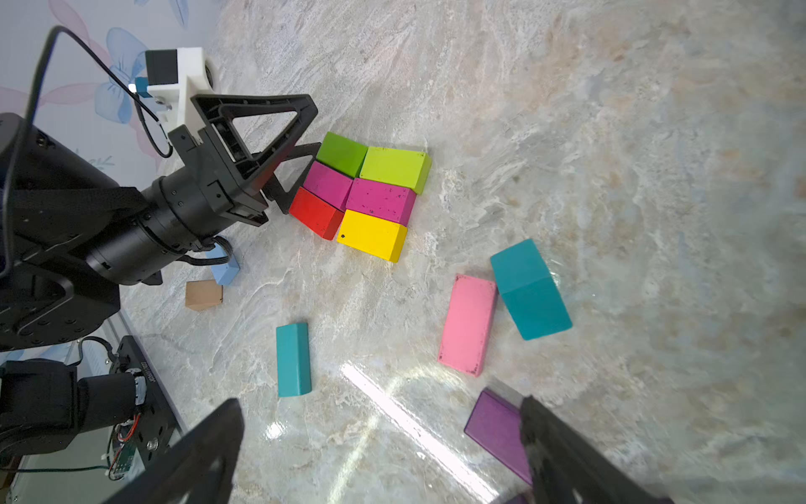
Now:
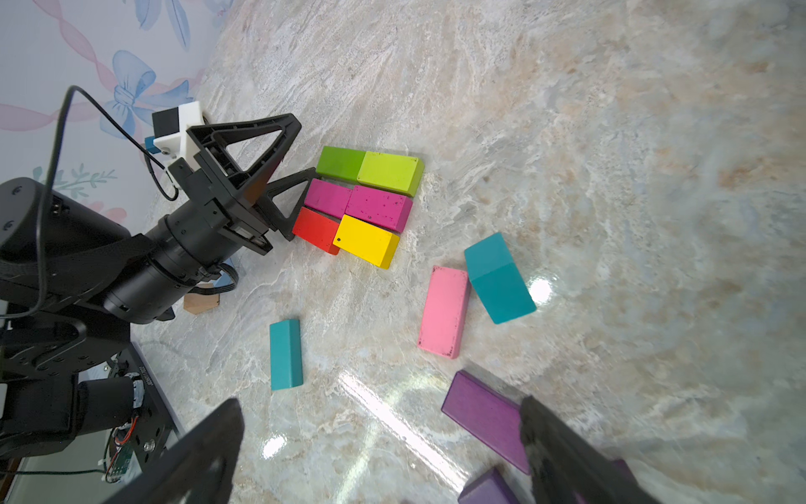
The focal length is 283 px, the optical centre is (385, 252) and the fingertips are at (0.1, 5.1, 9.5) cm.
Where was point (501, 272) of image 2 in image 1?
[535, 285]
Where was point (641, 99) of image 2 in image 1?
[702, 92]
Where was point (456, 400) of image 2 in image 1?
[481, 421]
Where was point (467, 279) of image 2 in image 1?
[495, 291]
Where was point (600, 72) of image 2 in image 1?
[653, 60]
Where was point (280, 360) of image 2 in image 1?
[287, 365]
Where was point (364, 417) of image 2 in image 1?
[377, 431]
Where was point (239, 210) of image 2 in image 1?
[244, 197]
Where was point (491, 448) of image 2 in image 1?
[519, 475]
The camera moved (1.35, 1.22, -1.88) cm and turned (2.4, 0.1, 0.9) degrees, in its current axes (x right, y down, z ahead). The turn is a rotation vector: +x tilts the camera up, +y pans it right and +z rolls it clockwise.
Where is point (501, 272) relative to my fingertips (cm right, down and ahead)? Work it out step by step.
In image 1: (535, 285)
Lens distortion: small
With the camera's turn undone = (535, 285) rotated by (-2.4, -0.1, -0.9) degrees = (536, 295)
Disparity in x = 536 − 501 = 35 px
Pixels from centre = 536 − 385 = 151 px
Depth = (focal length × move right − pixels from centre × move ahead) / disparity = (283 × 1.35 − 151 × (-1.88)) / 35 = (382.05 − (-283.88)) / 35 = 665.93 / 35 = 19.0 cm
Right of the camera = (x − centre x) × depth / focal length = (501 − 385) × 19.0 / 283 = 7.8 cm
Down from the camera = (y − centre y) × depth / focal length = (272 − 252) × 19.0 / 283 = 1.3 cm
From the fingertips = (right, down, depth) − fingertips = (7.8, 1.3, 19.0) − (0.1, 5.1, 9.5) = (7.7, -3.8, 9.5) cm
Is that point where the fingertips would close? no
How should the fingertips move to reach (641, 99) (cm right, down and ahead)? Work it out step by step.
In image 1: (702, 92)
Lens distortion: small
With the camera's turn undone = (702, 92) rotated by (-2.4, -0.1, -0.9) degrees = (691, 103)
Disparity in x = 691 − 641 = 50 px
Pixels from centre = 691 − 385 = 306 px
Depth = (focal length × move right − pixels from centre × move ahead) / disparity = (283 × 1.35 − 306 × (-1.88)) / 50 = (382.05 − (-575.28)) / 50 = 957.33 / 50 = 19.1 cm
Right of the camera ≈ 17.4 cm
Down from the camera ≈ -9.6 cm
From the fingertips = (right, down, depth) − fingertips = (17.4, -9.6, 19.1) − (0.1, 5.1, 9.5) = (17.3, -14.7, 9.6) cm
Is that point where the fingertips would close? no
